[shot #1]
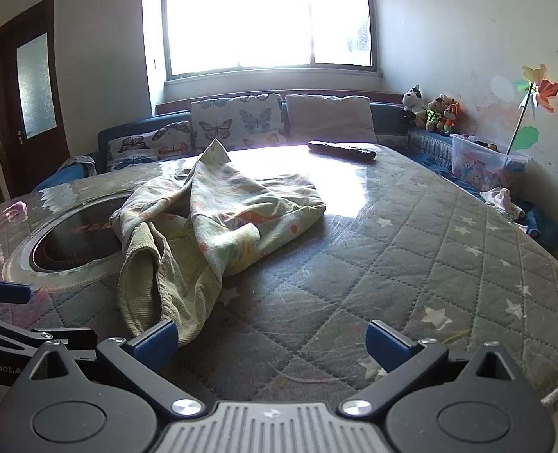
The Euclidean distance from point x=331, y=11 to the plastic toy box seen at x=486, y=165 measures 2.22 meters.
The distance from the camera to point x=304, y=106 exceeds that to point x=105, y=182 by 1.24 meters.
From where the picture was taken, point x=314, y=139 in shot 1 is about 1.85 meters away.
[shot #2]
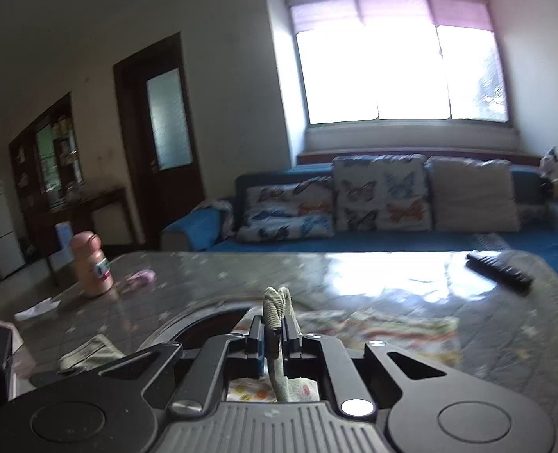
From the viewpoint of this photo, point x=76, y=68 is 2.36 meters away.
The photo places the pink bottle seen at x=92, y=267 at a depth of 0.57 meters.
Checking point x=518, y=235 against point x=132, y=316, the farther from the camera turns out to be point x=518, y=235.
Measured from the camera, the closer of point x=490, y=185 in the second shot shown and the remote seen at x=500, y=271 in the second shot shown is the remote seen at x=500, y=271 in the second shot shown.
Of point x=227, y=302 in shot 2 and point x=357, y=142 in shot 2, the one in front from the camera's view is point x=227, y=302 in shot 2.
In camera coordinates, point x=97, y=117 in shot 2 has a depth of 2.46 meters.
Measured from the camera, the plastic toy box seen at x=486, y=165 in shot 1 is 1.14 meters away.
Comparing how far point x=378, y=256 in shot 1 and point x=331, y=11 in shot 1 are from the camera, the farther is point x=331, y=11 in shot 1.
